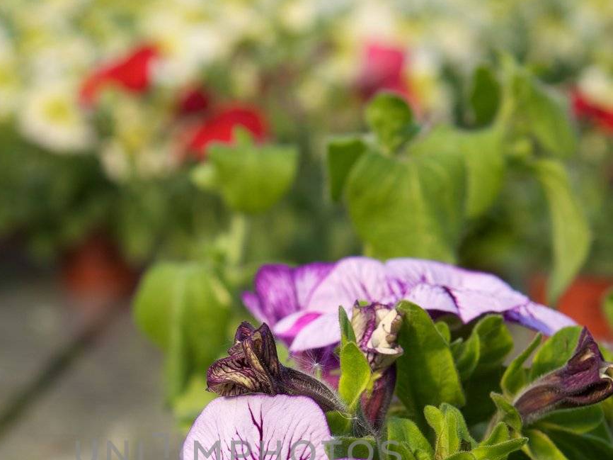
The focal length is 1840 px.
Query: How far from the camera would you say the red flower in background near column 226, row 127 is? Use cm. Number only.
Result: 132.0
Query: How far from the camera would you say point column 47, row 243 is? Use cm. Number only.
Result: 181.2
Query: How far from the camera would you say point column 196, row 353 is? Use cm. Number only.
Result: 50.4
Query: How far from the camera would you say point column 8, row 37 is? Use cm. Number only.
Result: 187.0
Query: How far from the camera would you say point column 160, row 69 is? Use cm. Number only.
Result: 157.9
